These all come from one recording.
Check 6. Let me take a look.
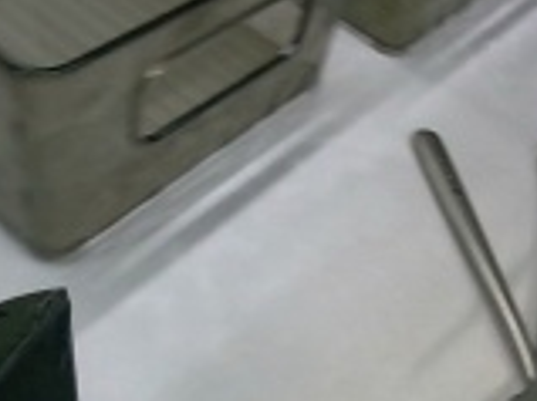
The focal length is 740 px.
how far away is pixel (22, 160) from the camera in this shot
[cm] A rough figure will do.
20 cm
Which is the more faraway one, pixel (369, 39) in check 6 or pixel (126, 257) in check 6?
pixel (369, 39) in check 6
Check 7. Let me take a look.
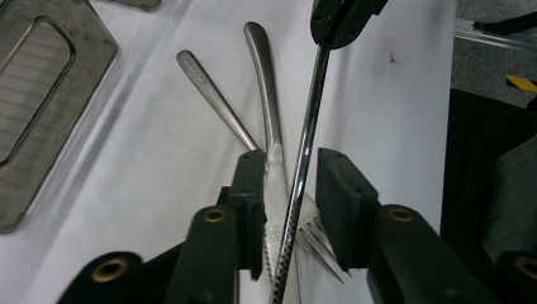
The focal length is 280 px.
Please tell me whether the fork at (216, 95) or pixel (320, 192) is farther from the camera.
the fork at (216, 95)
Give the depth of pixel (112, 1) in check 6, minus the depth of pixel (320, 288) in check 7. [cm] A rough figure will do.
17 cm
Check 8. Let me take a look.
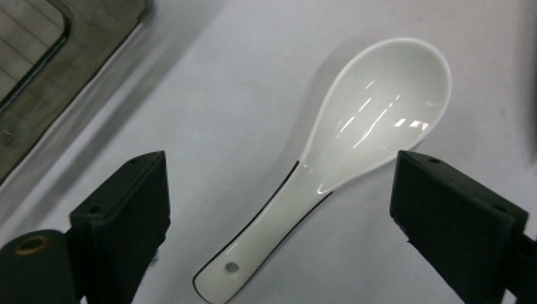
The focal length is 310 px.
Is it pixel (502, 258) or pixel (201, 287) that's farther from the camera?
pixel (201, 287)
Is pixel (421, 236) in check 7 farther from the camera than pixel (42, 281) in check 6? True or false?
false
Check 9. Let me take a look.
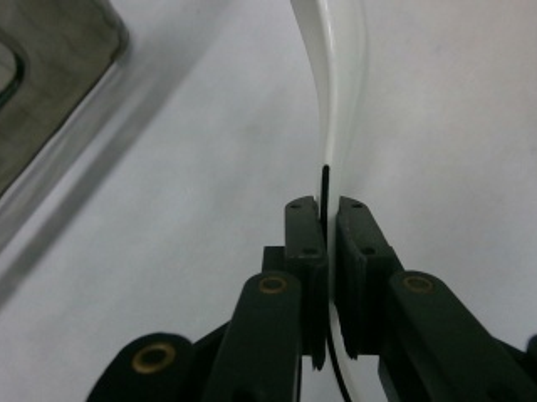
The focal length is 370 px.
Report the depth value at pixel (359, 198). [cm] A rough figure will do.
14 cm
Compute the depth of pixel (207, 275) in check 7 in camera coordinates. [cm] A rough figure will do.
5 cm
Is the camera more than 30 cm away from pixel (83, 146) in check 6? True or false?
false
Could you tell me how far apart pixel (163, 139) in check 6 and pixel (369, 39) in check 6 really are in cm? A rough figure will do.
15 cm
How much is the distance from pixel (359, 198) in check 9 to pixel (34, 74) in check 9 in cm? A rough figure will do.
11 cm
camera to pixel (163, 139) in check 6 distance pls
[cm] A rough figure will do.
24 cm
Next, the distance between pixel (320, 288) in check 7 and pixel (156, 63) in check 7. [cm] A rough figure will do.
19 cm
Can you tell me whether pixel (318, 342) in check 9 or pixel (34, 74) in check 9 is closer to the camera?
pixel (318, 342) in check 9
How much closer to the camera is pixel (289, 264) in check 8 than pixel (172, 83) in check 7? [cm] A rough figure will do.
7 cm
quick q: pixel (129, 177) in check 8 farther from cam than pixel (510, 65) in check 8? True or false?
false
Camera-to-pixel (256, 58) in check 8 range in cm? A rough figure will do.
14 cm
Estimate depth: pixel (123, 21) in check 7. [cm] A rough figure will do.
22 cm
